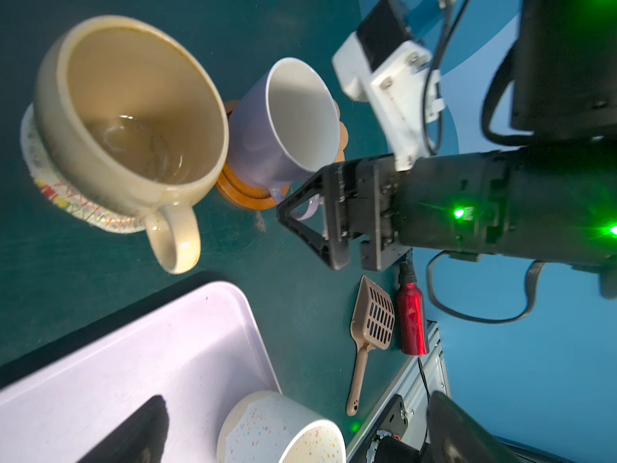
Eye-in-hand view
For the TCP to aim directly at the speckled cup, the required in-plane correction is 0.7 inches to the left and 5.0 inches down.
Projected onto the approach axis, the distance from the fingertips to the speckled cup comes to 2.7 inches.
